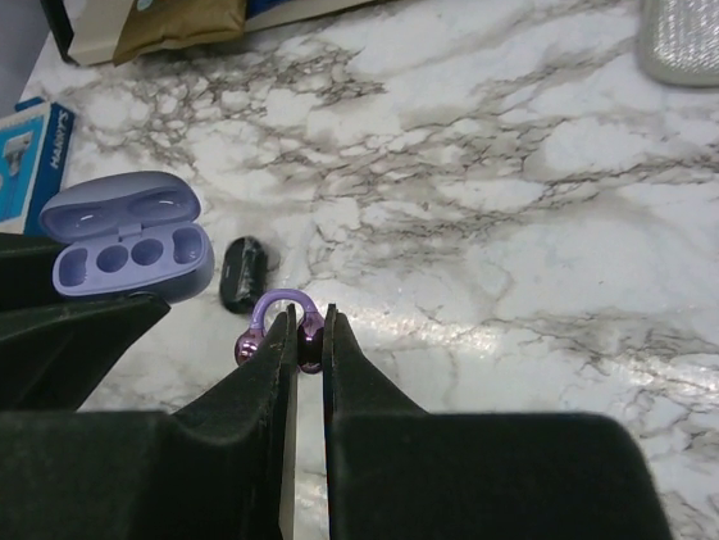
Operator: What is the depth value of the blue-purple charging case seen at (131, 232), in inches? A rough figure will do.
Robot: The camera is 8 in from the blue-purple charging case seen at (131, 232).
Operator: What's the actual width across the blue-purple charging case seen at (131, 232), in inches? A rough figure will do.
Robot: Best guess: 2 in.
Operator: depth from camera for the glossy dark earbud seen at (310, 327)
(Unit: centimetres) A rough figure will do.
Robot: That's 13 cm.
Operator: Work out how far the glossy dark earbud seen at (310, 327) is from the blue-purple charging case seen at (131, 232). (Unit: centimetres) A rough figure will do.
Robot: Close to 11 cm.
